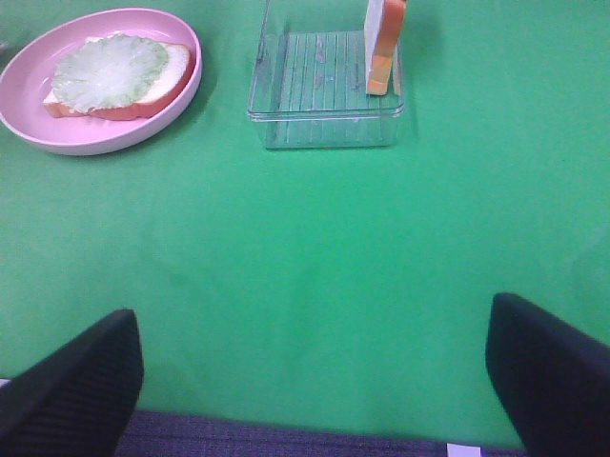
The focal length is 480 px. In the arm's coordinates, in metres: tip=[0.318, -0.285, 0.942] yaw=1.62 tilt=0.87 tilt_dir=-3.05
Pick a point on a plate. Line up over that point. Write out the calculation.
Plate: at (86, 135)
Spot straight below the gripper: (312, 419)
Offset right in the picture ≈ -0.213 m
Offset up in the picture ≈ 0.255 m
Picture right, in the arm's axes = (cos(yaw), sin(yaw)) = (cos(1.62), sin(1.62)) = (-0.049, 0.999)
Picture up, in the arm's axes = (-sin(yaw), cos(yaw)) = (-0.999, -0.049)
Move = offset right * picture right + offset up * picture up = -0.213 * (-0.049, 0.999) + 0.255 * (-0.999, -0.049) = (-0.244, -0.225) m
New position = tip + move = (0.318, -0.285) + (-0.244, -0.225) = (0.074, -0.510) m
Distance to move = sqrt((-0.244)^2 + (-0.225)^2) = 0.332 m
Lined up before the move (within 0.02 m)? 0.332 >= 0.02, so no
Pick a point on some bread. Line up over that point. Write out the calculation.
Bread: at (384, 19)
Spot straight below the gripper: (312, 419)
Offset right in the picture ≈ 0.063 m
Offset up in the picture ≈ 0.294 m
Picture right, in the arm's axes = (cos(yaw), sin(yaw)) = (cos(1.62), sin(1.62)) = (-0.049, 0.999)
Picture up, in the arm's axes = (-sin(yaw), cos(yaw)) = (-0.999, -0.049)
Move = offset right * picture right + offset up * picture up = 0.063 * (-0.049, 0.999) + 0.294 * (-0.999, -0.049) = (-0.297, 0.049) m
New position = tip + move = (0.318, -0.285) + (-0.297, 0.049) = (0.021, -0.236) m
Distance to move = sqrt((-0.297)^2 + 0.049^2) = 0.301 m
Lined up before the move (within 0.02 m)? 0.301 >= 0.02, so no
